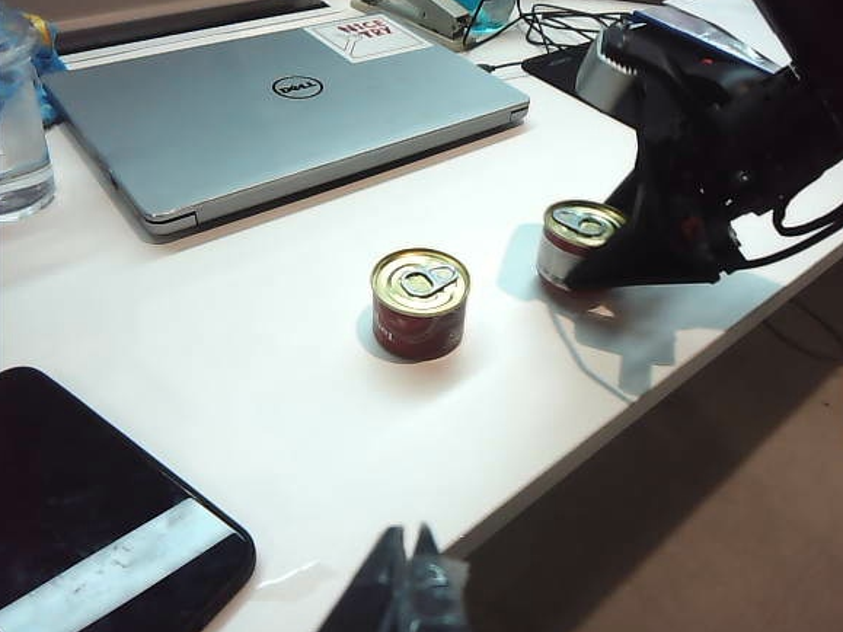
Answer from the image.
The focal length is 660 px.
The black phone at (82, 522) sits twenty-four centimetres from the gripper's fingertips.
